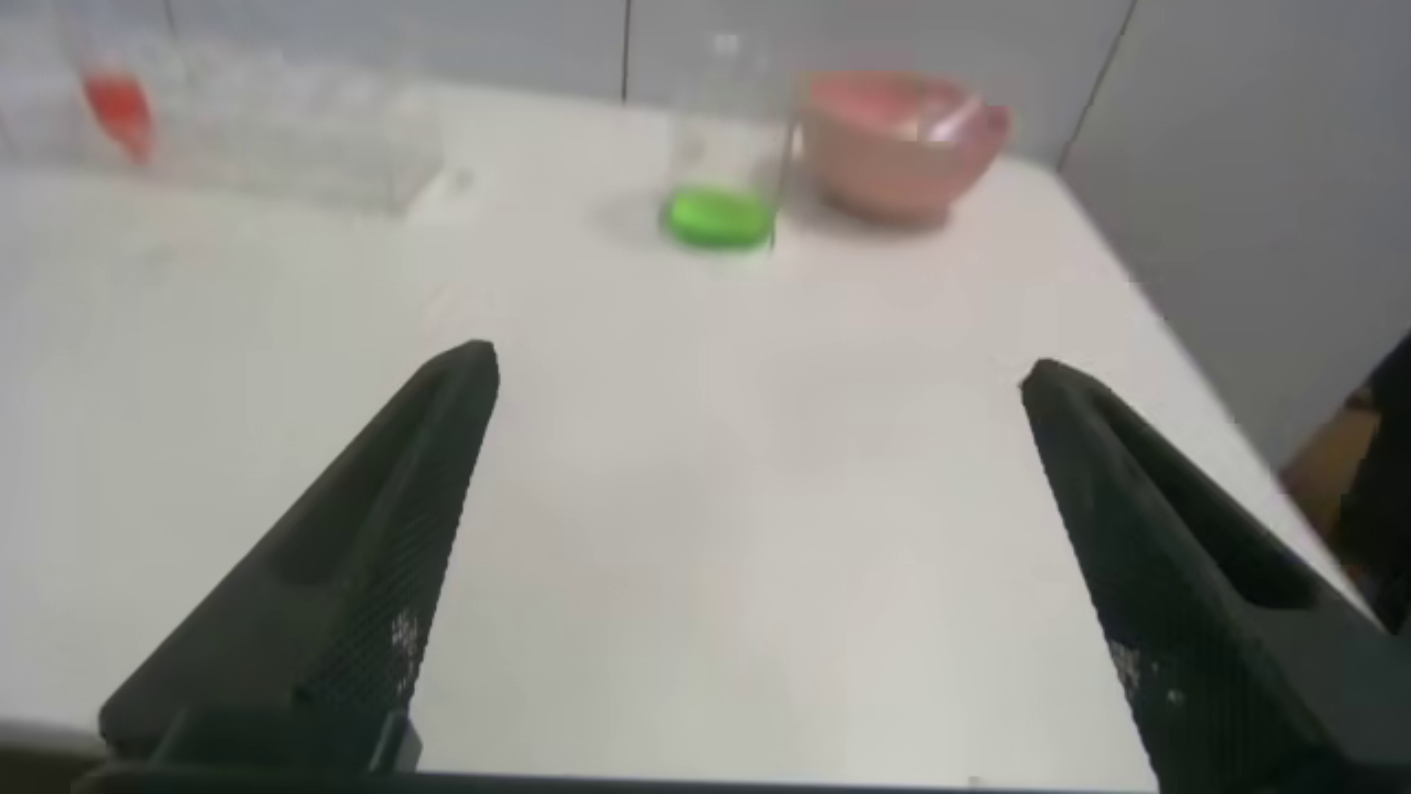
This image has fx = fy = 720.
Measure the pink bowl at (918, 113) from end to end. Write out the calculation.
Physical size ~ 12.7 cm
Edge pixels: (805, 148), (1002, 148)
Apparent size = 1002 - 805 = 197 px
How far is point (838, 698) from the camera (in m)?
0.238
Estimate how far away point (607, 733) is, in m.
0.221
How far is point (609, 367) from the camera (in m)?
0.354
